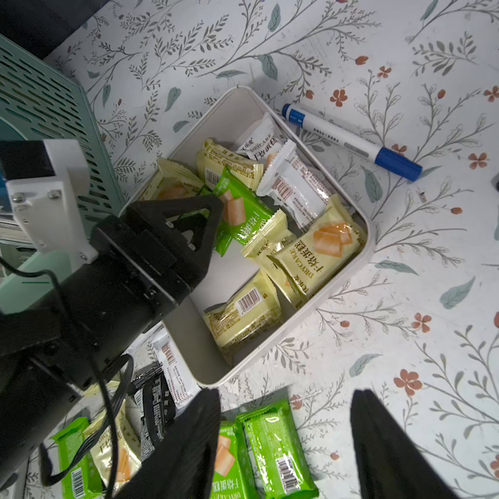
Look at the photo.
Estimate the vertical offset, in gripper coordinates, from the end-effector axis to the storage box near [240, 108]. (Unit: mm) 77 up
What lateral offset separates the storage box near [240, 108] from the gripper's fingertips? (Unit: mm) 49 to the left
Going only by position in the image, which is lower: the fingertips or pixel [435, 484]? pixel [435, 484]
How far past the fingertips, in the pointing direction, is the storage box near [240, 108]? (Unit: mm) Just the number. 237
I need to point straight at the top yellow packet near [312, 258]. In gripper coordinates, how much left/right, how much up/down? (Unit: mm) 18 to the right; 24 down
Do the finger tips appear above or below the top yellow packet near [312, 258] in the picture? below
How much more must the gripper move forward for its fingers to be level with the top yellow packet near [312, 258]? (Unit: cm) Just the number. 13.6
